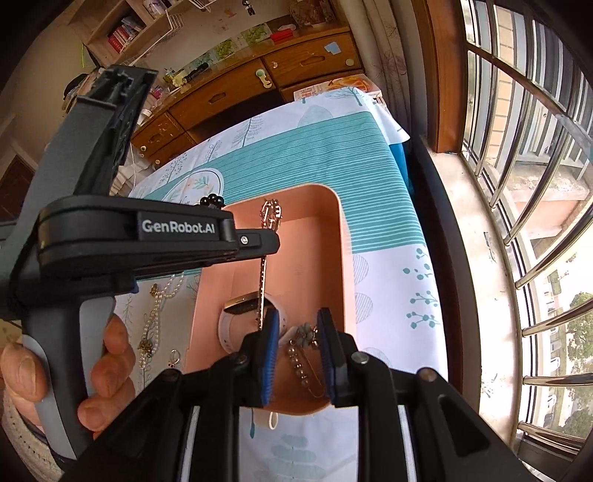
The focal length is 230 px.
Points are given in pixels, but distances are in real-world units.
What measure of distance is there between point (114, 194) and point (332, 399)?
165.2cm

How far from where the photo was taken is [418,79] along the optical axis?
49.1 cm

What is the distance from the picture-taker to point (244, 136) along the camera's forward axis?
0.37 m

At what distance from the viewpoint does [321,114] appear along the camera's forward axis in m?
0.32

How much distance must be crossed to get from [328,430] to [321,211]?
0.644ft

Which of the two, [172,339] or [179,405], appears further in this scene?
[172,339]

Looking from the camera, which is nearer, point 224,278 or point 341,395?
point 341,395

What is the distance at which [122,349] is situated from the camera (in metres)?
0.07

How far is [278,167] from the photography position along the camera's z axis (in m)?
0.29

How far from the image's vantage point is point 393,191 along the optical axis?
0.21 m

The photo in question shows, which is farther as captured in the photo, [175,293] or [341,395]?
[175,293]

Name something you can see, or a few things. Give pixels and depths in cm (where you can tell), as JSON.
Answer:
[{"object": "wooden dresser", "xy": [237, 88], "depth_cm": 70.0}, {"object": "white bangle", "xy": [237, 318]}, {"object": "beaded brooch", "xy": [302, 352], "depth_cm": 17.1}]

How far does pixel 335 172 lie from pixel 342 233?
121mm

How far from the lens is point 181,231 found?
7.1cm

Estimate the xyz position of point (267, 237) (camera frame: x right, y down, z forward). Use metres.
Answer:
(-0.021, -0.013, 0.158)

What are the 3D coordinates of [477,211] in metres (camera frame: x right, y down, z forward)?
(0.510, -0.126, 0.482)

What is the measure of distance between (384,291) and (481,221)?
543 millimetres

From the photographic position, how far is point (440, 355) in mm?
134
